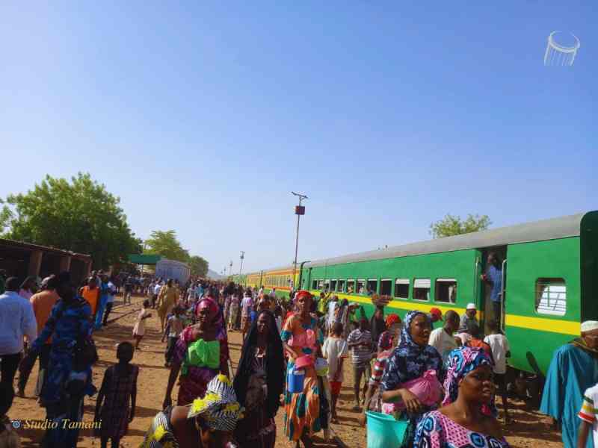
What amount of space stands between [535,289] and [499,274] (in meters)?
1.30

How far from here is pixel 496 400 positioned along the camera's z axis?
8797 mm

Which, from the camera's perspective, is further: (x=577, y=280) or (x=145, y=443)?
(x=577, y=280)

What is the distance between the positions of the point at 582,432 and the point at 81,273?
1058 inches

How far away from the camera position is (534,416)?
758 centimetres

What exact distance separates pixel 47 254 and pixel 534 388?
68.2 feet

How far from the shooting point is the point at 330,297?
16.5m

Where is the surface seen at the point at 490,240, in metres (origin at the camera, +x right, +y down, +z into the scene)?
(3.87, 0.34, 8.66)

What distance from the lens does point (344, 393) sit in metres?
8.48

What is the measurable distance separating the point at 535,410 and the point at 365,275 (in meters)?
7.58

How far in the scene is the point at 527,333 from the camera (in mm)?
7223

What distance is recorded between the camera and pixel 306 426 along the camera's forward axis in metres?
4.79

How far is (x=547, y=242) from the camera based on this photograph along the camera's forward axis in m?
7.09

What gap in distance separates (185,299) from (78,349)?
62.1 ft

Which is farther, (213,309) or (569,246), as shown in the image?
(569,246)

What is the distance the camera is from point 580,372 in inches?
150

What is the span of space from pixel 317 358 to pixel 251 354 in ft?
4.23

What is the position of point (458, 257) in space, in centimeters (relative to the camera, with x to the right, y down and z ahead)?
(355, 74, 955)

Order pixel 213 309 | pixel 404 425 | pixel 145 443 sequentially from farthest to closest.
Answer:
pixel 213 309
pixel 404 425
pixel 145 443

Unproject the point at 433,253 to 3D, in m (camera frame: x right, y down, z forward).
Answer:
(3.35, 0.73, 10.64)

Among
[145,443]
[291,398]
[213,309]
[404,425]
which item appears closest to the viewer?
[145,443]

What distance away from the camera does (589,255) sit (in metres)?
6.38

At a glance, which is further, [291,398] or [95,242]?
[95,242]
